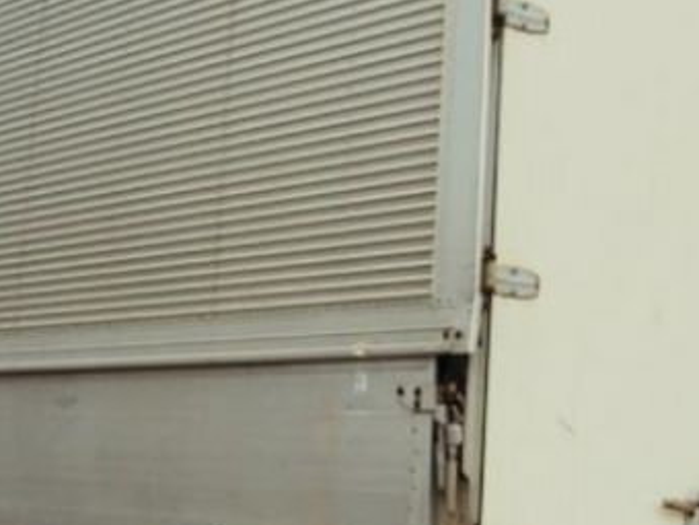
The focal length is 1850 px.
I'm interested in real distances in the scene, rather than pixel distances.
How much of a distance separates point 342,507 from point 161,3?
7.49 feet

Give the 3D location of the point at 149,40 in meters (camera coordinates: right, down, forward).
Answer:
(-0.77, -0.86, 7.10)

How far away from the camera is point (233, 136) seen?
6542mm

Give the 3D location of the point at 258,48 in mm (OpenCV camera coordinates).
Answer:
(-324, -756, 6512)

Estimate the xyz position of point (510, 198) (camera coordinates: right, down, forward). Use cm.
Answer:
(49, -19, 562)

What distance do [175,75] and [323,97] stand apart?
93cm

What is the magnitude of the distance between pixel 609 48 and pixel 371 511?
1.67 m

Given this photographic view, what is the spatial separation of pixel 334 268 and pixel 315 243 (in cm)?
13

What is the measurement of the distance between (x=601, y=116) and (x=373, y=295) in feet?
3.05

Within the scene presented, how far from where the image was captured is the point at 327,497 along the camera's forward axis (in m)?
5.87

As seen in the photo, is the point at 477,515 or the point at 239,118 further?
the point at 239,118

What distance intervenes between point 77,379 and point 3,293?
2.56 ft

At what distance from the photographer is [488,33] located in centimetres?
561

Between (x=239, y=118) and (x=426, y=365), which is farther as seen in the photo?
(x=239, y=118)

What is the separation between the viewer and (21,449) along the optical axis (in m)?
7.49

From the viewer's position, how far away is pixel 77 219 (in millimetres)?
7348

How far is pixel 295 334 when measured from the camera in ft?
20.0

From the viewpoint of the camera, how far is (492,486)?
5.48 m

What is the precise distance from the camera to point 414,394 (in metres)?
5.58

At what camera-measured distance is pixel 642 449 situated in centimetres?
591

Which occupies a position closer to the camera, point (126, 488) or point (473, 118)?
point (473, 118)
